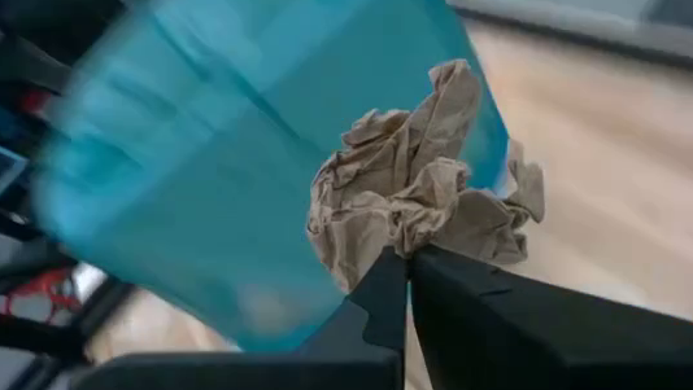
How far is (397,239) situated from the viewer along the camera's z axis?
0.348 ft

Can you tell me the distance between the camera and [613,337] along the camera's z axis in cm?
4.7

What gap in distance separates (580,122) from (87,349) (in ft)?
2.462

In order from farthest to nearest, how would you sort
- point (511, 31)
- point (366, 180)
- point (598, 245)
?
1. point (511, 31)
2. point (598, 245)
3. point (366, 180)

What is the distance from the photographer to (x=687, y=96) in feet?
1.150

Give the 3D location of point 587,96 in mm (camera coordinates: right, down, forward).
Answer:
(240, -98, 405)

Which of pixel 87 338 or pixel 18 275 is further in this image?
pixel 87 338

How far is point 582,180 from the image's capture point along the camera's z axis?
1.207ft

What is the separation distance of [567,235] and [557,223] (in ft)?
0.047

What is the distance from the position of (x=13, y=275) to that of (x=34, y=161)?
6.290ft

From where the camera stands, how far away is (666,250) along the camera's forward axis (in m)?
0.306

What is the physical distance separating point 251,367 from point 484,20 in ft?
1.914

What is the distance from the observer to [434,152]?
0.127 metres

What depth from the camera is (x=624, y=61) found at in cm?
39.8

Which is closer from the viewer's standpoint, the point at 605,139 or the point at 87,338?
the point at 605,139

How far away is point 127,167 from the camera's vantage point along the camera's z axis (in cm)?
24.7

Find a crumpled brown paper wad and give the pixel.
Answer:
[413, 192]

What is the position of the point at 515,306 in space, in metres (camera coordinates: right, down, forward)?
(0.024, 0.016, 0.058)
